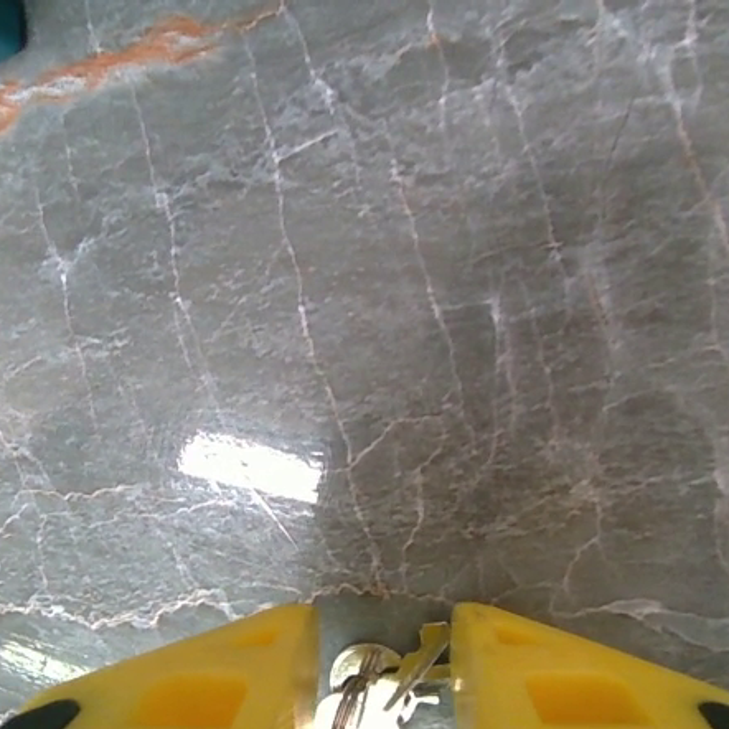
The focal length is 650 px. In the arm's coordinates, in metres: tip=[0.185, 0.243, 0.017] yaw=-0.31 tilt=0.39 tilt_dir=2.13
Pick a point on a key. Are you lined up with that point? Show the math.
Key: at (375, 693)
Spot straight below the gripper: (395, 617)
Error right in the image: about -0.003 m
Error up in the image: about -0.011 m
Image right, in the arm's axes = (cos(yaw), sin(yaw)) = (cos(-0.31), sin(-0.31)) = (0.952, -0.305)
Image up, in the arm's axes = (-sin(yaw), cos(yaw)) = (0.305, 0.952)
Move = error right * image right + error up * image up = -0.003 * (0.952, -0.305) + (-0.011) * (0.305, 0.952) = (-0.006, -0.010) m
Goal = tip + move = (0.185, 0.243) + (-0.006, -0.010) = (0.179, 0.233) m
Distance to move = sqrt((-0.006)^2 + (-0.010)^2) = 0.012 m
Lined up (within 0.02 m)? 0.012 < 0.02, so yes
